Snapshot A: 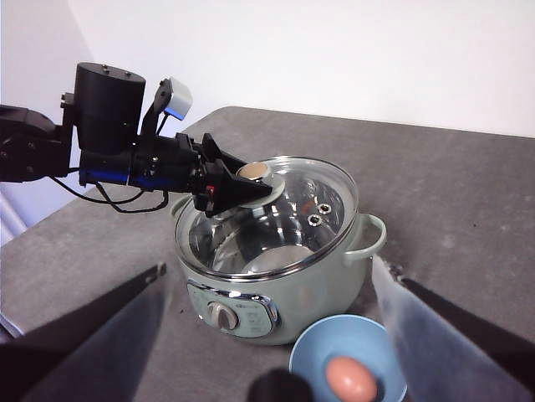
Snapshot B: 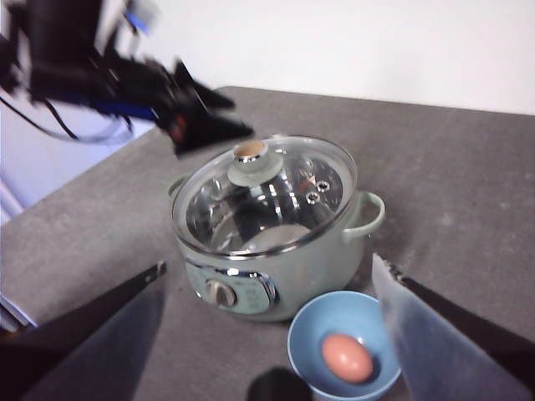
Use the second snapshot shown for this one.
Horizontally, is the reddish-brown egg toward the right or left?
Right
